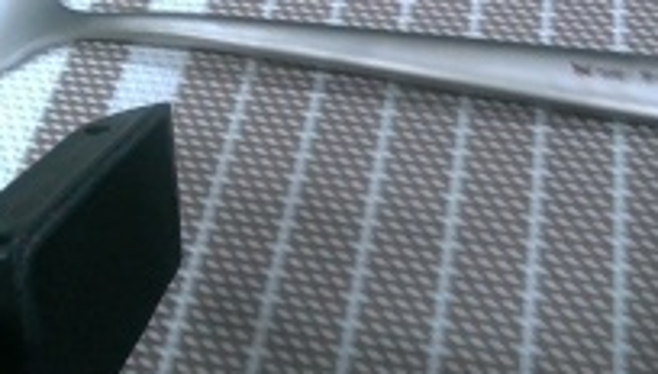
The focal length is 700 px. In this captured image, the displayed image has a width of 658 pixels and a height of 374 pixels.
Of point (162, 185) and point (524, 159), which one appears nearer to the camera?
point (162, 185)

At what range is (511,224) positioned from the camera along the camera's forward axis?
0.11m

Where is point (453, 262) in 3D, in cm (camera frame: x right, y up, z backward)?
(1.9, -1.1, -10.6)

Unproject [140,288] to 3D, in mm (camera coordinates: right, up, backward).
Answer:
(-22, -12, -88)

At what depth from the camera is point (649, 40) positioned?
0.12m

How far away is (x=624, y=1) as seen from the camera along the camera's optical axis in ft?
0.39

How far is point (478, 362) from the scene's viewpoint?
0.329 ft

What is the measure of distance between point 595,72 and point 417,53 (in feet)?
0.10

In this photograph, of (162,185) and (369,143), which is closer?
(162,185)

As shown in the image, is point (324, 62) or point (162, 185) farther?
point (324, 62)

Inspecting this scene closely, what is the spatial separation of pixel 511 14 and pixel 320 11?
0.115 feet

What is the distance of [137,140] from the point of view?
0.277ft

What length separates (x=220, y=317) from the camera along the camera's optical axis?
0.356ft

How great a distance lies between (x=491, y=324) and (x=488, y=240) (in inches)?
0.49

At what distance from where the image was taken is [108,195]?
7.9 cm

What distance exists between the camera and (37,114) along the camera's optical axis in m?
0.13

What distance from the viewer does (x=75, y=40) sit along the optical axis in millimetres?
131

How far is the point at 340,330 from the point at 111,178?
1.67 inches

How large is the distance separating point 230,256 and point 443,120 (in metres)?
0.04

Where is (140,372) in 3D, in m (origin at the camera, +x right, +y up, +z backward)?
(-0.027, -0.026, -0.107)

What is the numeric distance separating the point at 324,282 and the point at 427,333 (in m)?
0.02
